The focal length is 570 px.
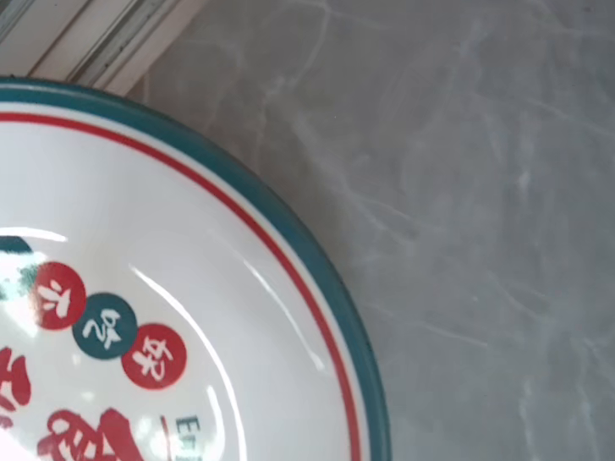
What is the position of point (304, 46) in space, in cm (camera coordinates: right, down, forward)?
(-0.3, -4.5, 16.4)

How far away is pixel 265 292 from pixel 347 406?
0.112 feet

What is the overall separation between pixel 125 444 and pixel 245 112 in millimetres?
94

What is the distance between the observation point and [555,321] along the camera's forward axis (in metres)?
0.191

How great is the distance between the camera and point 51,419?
0.491ft

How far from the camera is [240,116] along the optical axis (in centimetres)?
16.1

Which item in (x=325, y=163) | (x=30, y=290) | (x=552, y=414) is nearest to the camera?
(x=30, y=290)

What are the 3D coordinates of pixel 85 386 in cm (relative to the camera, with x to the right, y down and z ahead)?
(-6.1, 4.2, 15.2)

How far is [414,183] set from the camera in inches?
6.92

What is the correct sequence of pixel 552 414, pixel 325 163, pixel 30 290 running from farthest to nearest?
pixel 552 414
pixel 325 163
pixel 30 290

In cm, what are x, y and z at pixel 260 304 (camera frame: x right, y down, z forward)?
(-1.2, 1.8, 15.5)

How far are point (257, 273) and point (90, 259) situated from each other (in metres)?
0.045

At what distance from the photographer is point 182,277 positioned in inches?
6.13

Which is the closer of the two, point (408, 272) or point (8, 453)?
point (8, 453)

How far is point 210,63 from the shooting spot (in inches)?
6.20

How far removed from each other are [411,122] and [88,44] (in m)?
0.096

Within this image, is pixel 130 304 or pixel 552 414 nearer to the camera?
pixel 130 304

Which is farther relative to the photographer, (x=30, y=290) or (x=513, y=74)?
(x=513, y=74)

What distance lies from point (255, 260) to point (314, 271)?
0.014 meters

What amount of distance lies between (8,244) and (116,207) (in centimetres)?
3.2

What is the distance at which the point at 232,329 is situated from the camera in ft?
0.520

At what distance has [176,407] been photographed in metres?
0.159

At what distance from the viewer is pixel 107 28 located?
0.574 ft
